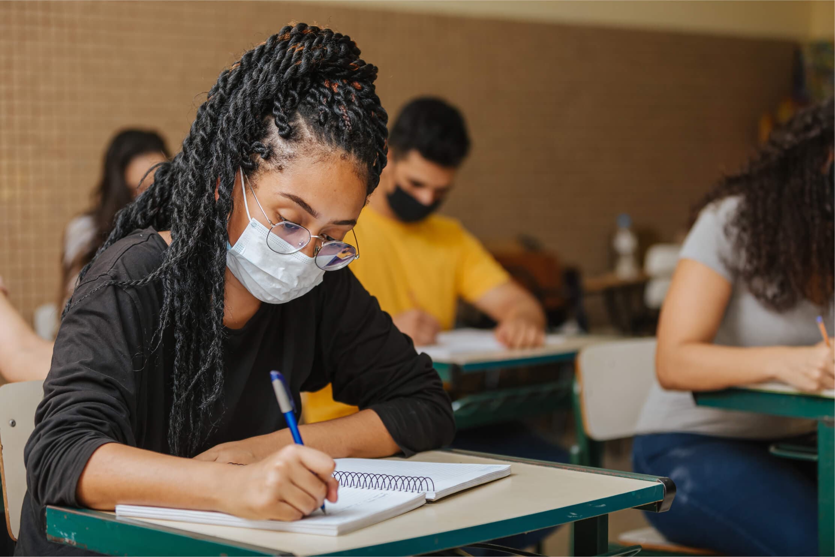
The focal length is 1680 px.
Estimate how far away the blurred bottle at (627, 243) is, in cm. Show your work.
Edges: (623, 213), (627, 280)
Real span ≈ 33.4 cm
Span in pixels = √((627 - 623)² + (280 - 213)²) = 67 px
Distance from the camera = focal length · real span / span in pixels = 1680 · 33.4 / 67 = 837.5 cm
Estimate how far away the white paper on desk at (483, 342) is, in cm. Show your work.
Edges: (426, 353), (567, 336)
Real span ≈ 30.6 cm
Span in pixels = √((567 - 426)² + (353 - 336)²) = 142 px
Distance from the camera = focal length · real span / span in pixels = 1680 · 30.6 / 142 = 362.0 cm
